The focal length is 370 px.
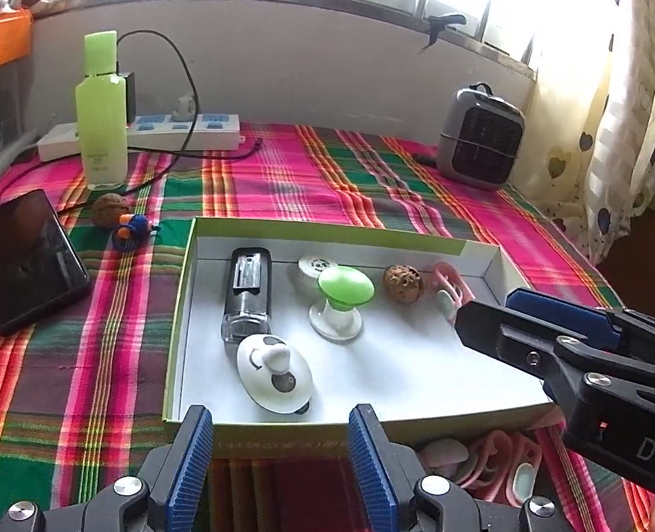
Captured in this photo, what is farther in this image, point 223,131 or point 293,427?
point 223,131

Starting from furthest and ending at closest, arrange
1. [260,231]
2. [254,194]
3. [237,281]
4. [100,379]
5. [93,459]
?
[254,194] → [260,231] → [237,281] → [100,379] → [93,459]

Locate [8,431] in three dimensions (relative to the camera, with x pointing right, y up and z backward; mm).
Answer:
(-159, -78, -121)

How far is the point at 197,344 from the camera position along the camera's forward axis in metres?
0.192

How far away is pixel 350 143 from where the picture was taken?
519mm

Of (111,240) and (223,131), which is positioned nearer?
(111,240)

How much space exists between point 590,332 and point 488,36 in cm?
73.4

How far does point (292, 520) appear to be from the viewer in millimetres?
132

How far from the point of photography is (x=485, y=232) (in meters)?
0.386

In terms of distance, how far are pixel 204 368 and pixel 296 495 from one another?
8.1cm

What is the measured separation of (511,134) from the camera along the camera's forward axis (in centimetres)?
44.5

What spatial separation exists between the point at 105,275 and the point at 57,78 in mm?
470

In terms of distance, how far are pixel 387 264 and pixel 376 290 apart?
0.098 ft

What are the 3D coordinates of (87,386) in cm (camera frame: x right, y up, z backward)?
(-12.4, -6.0, -15.6)

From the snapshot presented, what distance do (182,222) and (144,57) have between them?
1.279 ft

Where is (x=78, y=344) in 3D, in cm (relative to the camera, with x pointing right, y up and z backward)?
(-14.2, -4.1, -17.3)

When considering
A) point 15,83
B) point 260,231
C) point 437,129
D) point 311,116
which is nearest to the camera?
point 260,231

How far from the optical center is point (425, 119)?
66.5 cm

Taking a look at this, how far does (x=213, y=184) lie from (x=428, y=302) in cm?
21.9

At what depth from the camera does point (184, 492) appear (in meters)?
0.071

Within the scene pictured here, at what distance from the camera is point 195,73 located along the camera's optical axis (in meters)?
0.513

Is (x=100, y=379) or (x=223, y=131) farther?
(x=223, y=131)

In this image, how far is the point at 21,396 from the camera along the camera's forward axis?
0.138 meters
